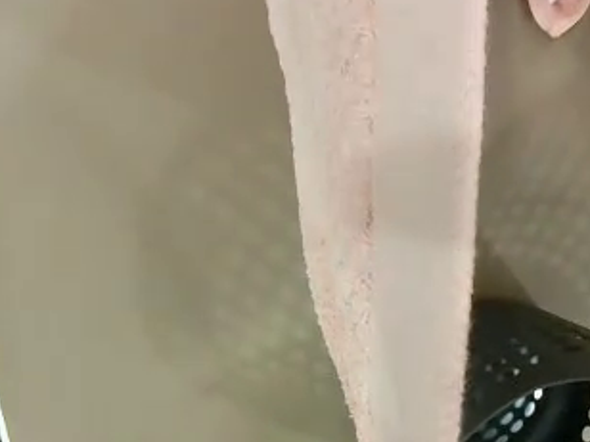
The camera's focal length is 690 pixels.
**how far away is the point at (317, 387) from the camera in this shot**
562 millimetres

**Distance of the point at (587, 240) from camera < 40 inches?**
yep

